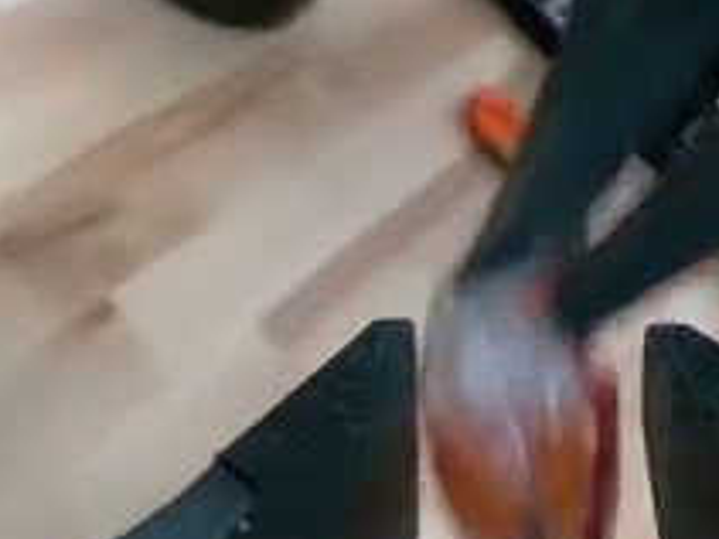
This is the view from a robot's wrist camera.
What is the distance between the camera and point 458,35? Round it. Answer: 62 cm.
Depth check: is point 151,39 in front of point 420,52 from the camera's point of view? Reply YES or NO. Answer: YES.
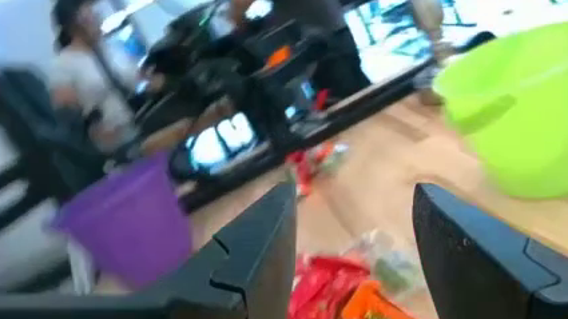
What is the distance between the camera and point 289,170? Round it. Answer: 69 cm.
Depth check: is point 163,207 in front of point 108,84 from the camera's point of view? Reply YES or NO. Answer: YES.
